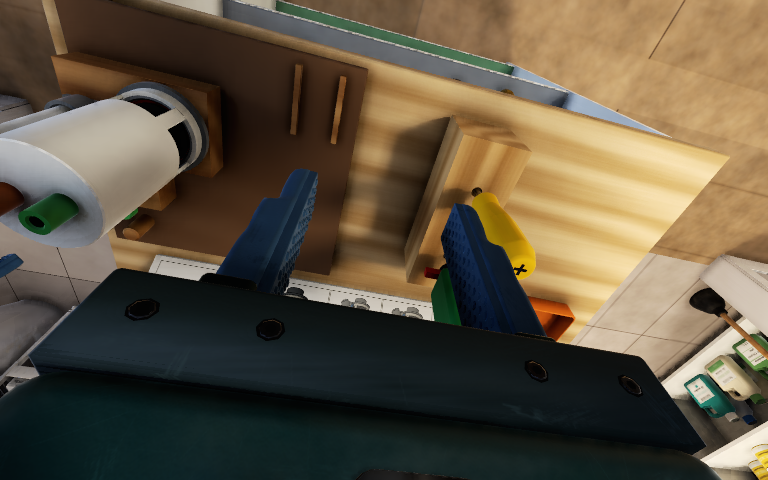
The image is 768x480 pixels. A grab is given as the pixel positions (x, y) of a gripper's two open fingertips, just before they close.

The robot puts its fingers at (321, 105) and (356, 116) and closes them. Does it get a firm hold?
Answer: Yes

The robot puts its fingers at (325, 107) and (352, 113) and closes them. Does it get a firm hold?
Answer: Yes

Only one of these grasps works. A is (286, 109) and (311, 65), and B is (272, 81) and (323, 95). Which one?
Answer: B

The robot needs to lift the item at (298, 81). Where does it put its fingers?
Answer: [[283, 96], [311, 102]]

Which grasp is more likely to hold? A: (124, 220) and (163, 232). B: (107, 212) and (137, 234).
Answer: A

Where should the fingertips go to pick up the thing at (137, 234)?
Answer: [[129, 211], [158, 233]]

